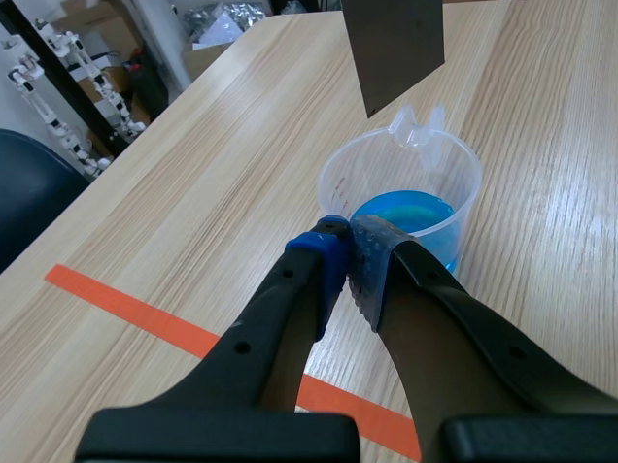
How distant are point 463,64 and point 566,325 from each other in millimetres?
319

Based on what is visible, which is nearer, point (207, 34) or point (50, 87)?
point (50, 87)

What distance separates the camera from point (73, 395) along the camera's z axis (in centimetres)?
28.5

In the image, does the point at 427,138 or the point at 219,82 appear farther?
the point at 219,82

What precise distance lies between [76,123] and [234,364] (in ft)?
6.73

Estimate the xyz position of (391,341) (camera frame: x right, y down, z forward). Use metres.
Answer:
(0.023, 0.031, 0.107)

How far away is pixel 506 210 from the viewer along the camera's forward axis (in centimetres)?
29.2

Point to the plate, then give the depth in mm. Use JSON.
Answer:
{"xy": [392, 48], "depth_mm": 142}

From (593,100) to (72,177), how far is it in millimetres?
624

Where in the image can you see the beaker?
(338, 177)

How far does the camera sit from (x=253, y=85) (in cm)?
52.3

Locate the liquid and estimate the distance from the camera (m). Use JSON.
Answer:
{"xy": [406, 213], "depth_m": 0.263}

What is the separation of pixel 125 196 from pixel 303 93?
0.801 feet

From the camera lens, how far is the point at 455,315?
0.08m

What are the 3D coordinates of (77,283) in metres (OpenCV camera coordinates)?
(-0.220, 0.050, 0.361)

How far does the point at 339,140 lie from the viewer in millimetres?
400

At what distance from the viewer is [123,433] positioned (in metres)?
0.04

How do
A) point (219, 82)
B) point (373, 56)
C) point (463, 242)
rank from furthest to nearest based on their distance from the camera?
point (219, 82) → point (463, 242) → point (373, 56)

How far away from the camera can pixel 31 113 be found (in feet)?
5.21

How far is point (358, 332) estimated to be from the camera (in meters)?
0.26
